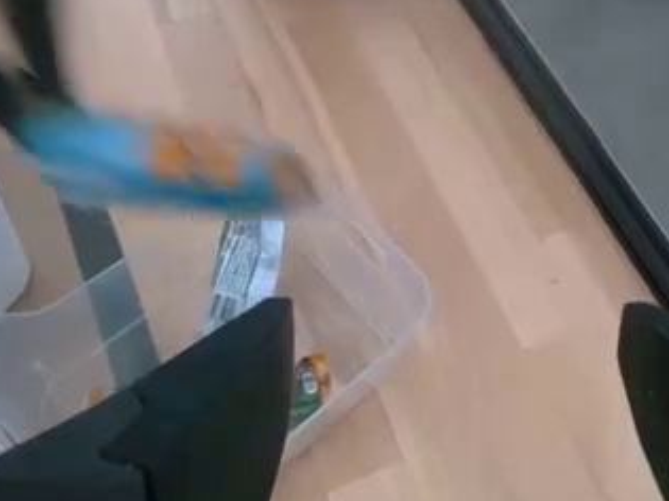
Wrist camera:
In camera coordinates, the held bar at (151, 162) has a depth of 21 centimeters.
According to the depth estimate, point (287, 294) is 43 centimeters from the camera.
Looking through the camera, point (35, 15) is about 21 centimeters away.
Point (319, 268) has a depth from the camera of 44 centimeters.
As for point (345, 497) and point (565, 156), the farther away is point (565, 156).
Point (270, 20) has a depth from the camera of 54 centimeters.
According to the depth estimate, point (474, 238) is 45 centimeters from the camera.
